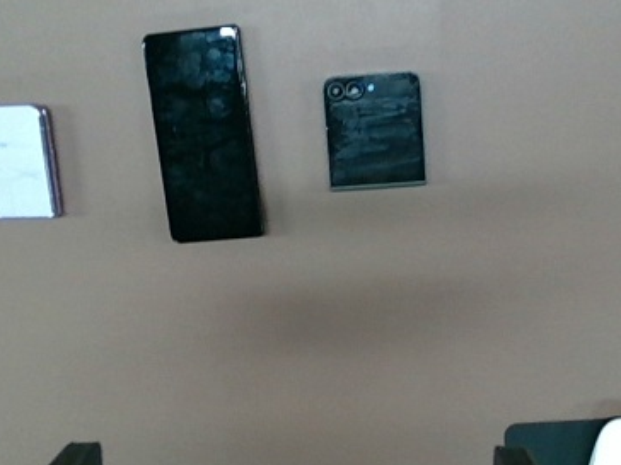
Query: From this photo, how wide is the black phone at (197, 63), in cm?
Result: ~6.9 cm
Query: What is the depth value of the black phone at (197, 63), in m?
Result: ~0.474 m
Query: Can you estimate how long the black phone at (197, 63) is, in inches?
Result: ~6.1 in
